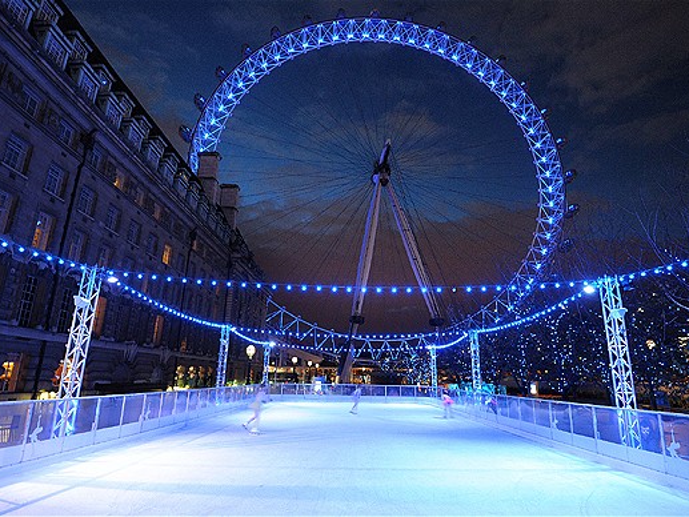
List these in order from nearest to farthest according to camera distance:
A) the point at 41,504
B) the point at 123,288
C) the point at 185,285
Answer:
1. the point at 41,504
2. the point at 123,288
3. the point at 185,285

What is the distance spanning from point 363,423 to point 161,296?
2482cm

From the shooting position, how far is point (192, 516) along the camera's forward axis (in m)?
7.17

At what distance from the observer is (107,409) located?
45.4ft

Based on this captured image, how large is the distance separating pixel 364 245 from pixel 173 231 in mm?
18414

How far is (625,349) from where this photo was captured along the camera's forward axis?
43.2 ft

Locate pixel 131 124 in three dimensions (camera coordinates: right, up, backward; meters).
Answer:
(-16.25, 10.26, -35.49)

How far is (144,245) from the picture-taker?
37.1 meters

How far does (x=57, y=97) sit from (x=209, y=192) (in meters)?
31.0

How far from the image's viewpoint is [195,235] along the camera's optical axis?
156 feet

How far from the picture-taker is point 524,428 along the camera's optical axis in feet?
59.8

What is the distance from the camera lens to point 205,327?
177 feet

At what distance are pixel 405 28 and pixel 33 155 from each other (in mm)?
25730

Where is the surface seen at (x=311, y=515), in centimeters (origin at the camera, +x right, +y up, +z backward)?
(-52, -412, -727)

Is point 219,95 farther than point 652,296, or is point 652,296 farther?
point 219,95

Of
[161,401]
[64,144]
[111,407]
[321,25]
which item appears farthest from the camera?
[321,25]

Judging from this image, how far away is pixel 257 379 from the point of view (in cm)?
7965

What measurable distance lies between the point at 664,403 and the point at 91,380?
38719 millimetres

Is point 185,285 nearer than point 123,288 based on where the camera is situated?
No

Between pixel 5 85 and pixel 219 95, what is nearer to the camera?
pixel 5 85

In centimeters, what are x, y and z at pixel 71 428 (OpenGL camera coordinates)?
(-709, -443, -1217)

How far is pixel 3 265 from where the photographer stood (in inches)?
919

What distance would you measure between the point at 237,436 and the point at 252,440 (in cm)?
133
